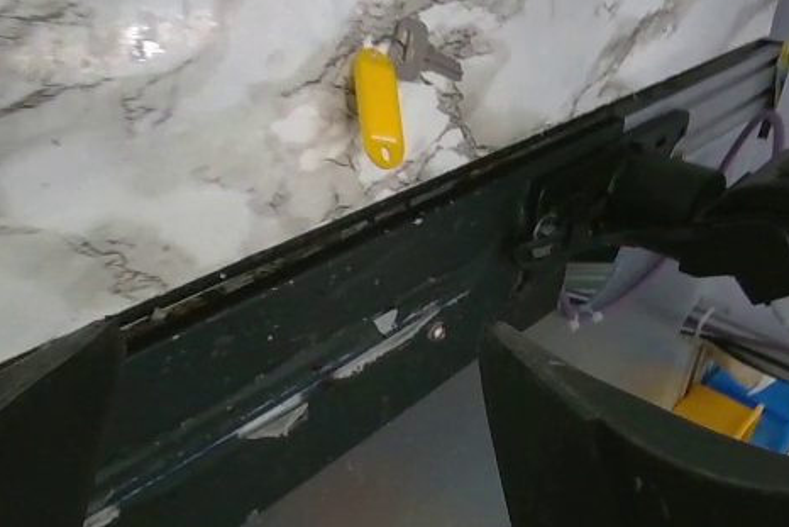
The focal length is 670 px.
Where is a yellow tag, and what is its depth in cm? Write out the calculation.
Position in the image: (373, 70)
Endpoints: (371, 50), (386, 168)
Size in pixels = sqrt((386 - 371)^2 + (168 - 50)^2) = 119 px
Real size: about 4.7 cm
Distance = focal length * real size / size in pixels = 670 * 4.7 / 119 = 26.5 cm
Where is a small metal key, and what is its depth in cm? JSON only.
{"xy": [413, 56], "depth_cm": 28.2}
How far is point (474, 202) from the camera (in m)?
0.360
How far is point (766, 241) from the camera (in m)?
0.353
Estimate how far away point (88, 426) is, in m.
0.132
